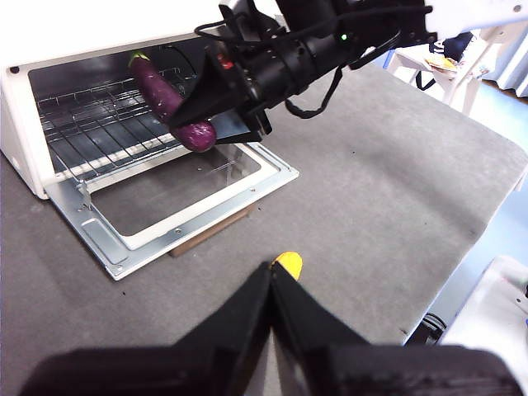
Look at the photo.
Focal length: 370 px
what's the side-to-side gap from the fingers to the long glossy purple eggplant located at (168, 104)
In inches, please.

5 inches to the left.

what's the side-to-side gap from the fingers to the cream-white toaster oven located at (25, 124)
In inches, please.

10 inches to the left.

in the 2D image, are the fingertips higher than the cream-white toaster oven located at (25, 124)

No.

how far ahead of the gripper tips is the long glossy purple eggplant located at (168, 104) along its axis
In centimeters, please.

32 centimeters.

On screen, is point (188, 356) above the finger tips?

No.

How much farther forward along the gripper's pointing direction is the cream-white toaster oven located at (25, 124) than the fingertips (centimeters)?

28 centimeters.

